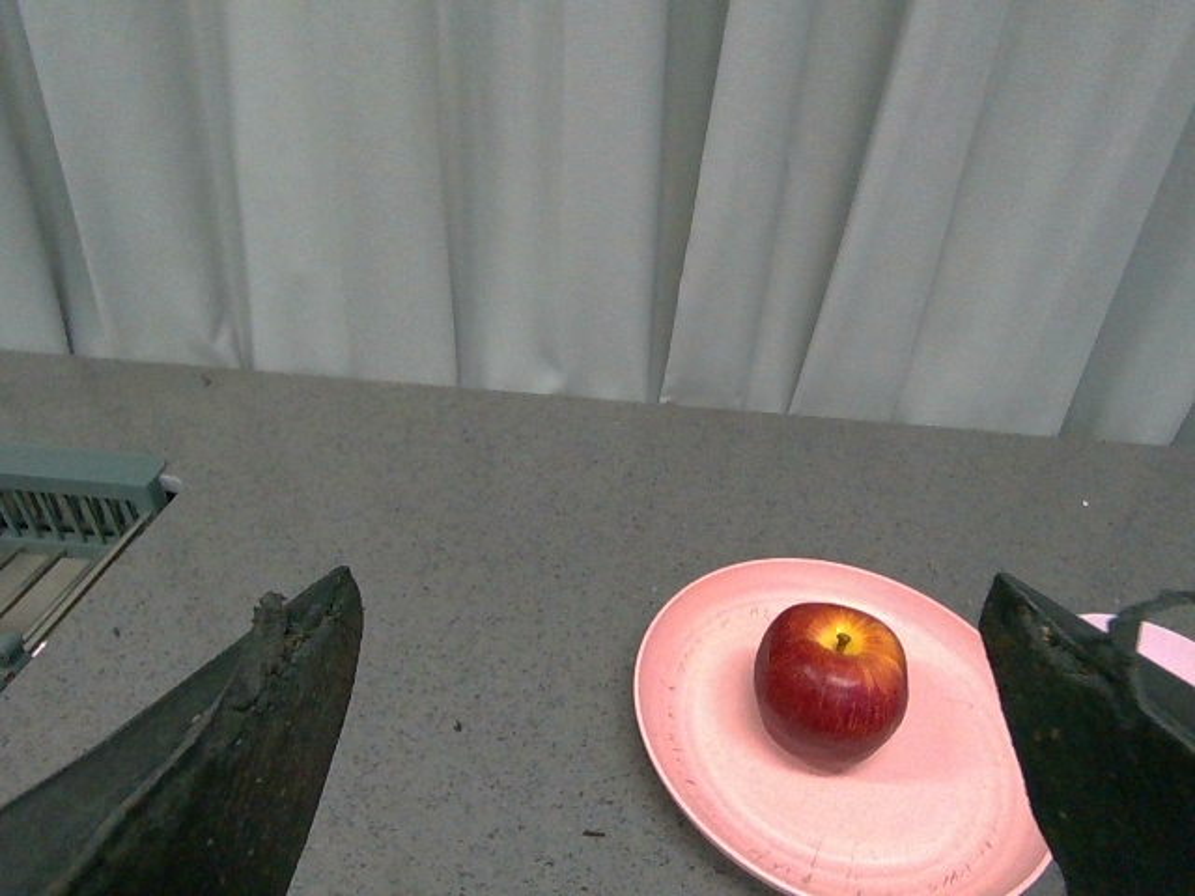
the apple at (831, 671) width, estimated ... 74 millimeters
estimated depth of the apple at (831, 671) ... 361 millimeters
lens-to-plate at (930, 816) distance ... 374 millimeters
